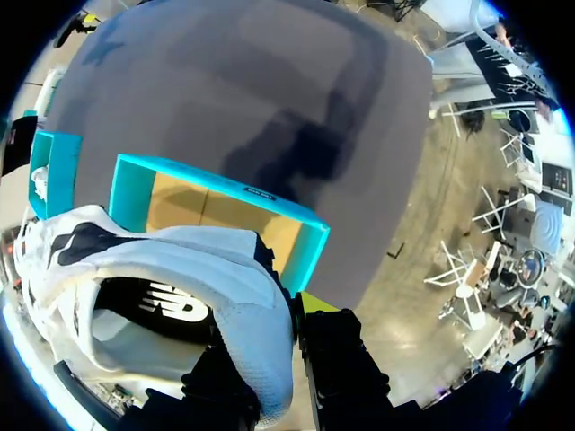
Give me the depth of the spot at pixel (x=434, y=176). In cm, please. 120
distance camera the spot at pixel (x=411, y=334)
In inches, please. 64
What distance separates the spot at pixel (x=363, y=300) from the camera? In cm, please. 141
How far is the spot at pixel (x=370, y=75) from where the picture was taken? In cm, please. 34
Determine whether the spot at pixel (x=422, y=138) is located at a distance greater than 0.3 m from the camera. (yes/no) Yes.
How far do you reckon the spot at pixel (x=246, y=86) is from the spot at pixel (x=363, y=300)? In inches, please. 64
